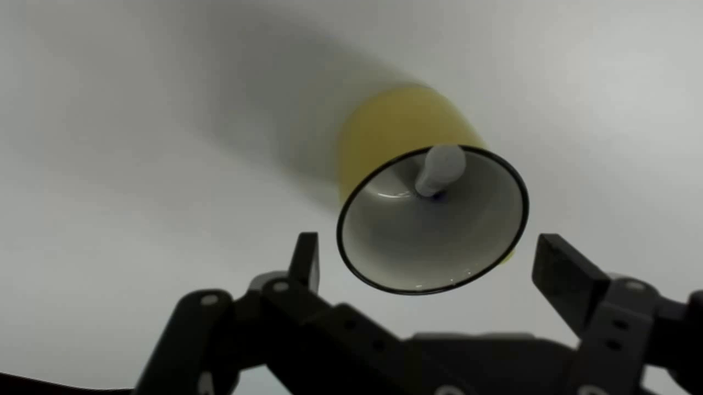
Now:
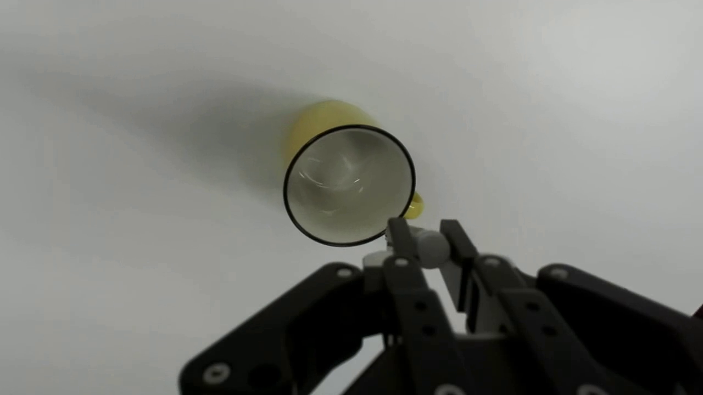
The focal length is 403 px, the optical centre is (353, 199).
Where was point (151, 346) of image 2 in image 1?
[109, 334]
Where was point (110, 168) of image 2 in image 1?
[102, 138]
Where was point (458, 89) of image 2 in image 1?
[560, 152]
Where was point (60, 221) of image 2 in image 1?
[22, 184]
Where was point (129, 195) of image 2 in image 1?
[119, 174]
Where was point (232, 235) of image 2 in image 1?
[235, 245]
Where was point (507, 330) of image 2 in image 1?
on the gripper
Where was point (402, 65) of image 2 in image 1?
[508, 108]
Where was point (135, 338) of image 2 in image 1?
[91, 323]
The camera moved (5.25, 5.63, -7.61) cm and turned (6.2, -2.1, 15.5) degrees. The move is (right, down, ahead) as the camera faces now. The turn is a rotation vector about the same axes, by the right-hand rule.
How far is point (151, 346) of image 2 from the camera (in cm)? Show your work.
Match in image 1: (109, 334)
Lens distortion: small
With the camera's turn undone = (109, 334) rotated by (-6.2, 2.1, -15.5) degrees = (168, 442)
Disparity in y = 442 - 346 = 96 px
Pixels from centre = 442 - 199 = 243 px
Depth = (focal length · move down - pixels from centre · move ahead) / disparity = (403 · 5.63 - 243 · (-7.61)) / 96 = (2268.89 - (-1849.23)) / 96 = 4118.12 / 96 = 42.9 cm
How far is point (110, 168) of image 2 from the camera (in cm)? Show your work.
Match in image 1: (102, 138)
Lens distortion: small
With the camera's turn undone = (102, 138) rotated by (-6.2, 2.1, -15.5) degrees = (121, 248)
Disparity in y = 248 - 168 = 80 px
Pixels from centre = 248 - 199 = 49 px
Depth = (focal length · move down - pixels from centre · move ahead) / disparity = (403 · 5.63 - 49 · (-7.61)) / 80 = (2268.89 - (-372.89)) / 80 = 2641.78 / 80 = 33.0 cm
